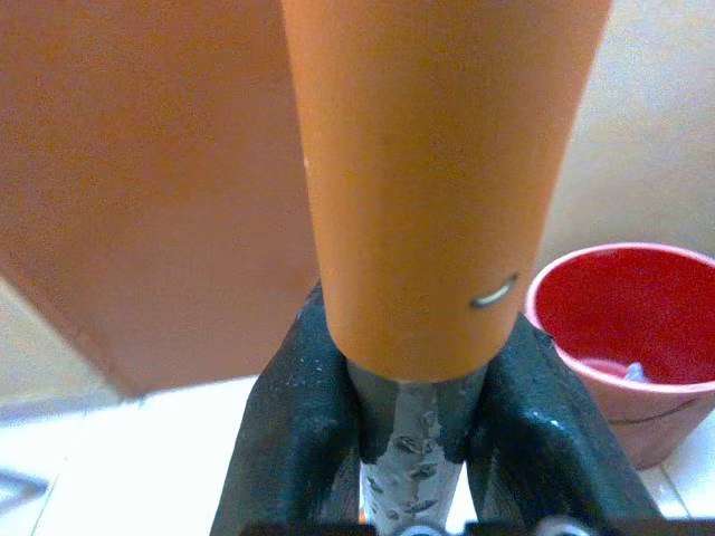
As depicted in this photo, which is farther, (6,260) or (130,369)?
(130,369)

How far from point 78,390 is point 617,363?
111.4cm

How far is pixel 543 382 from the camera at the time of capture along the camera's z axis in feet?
0.207

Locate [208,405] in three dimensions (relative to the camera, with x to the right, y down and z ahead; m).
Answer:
(-0.329, 0.292, 0.968)

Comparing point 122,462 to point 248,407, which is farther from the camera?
point 122,462

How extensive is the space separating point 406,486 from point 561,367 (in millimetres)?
33

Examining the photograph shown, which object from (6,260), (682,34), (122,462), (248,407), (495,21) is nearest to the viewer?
(495,21)

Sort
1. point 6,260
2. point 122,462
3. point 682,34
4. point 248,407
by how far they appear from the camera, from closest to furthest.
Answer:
1. point 248,407
2. point 682,34
3. point 6,260
4. point 122,462

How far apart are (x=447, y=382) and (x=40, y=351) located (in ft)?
3.493

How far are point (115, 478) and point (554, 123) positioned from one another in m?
1.065

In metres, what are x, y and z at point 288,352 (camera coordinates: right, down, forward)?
(-0.011, 0.012, 0.068)

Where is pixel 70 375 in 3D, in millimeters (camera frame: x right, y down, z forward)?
(-616, 225, 952)

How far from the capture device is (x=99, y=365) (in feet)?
3.066

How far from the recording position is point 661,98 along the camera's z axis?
2.015 ft

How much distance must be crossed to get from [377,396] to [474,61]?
4.4 centimetres

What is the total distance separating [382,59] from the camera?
0.152 ft

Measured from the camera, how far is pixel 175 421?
954 mm

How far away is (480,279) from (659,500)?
2.885 ft

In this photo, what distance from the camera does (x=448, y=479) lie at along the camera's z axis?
0.259 feet

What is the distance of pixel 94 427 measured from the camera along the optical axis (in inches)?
38.63

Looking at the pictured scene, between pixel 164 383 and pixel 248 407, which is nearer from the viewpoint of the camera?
pixel 248 407

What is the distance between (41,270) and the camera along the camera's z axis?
2.563 feet

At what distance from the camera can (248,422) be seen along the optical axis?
0.061 m
